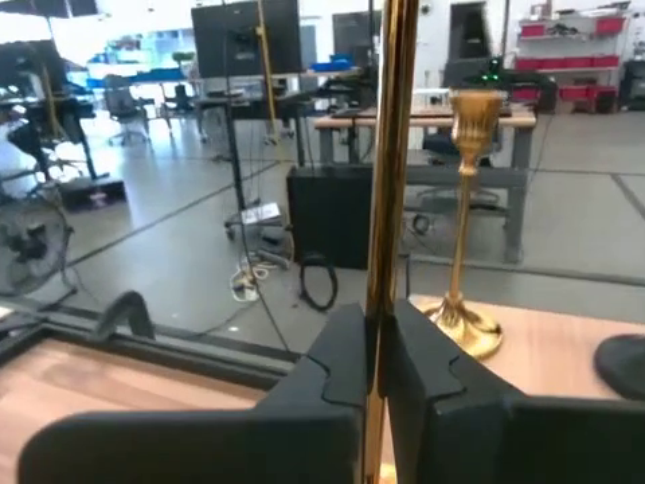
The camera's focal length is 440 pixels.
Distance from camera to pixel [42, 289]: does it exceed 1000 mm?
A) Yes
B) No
A)
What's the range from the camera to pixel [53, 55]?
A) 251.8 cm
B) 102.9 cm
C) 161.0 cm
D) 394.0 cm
D)
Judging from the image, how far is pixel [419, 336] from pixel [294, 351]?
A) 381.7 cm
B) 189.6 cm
B)
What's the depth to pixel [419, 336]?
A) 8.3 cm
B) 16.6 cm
A)
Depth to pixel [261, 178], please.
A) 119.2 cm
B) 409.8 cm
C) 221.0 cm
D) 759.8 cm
B)
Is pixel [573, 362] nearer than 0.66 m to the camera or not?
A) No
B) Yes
B)
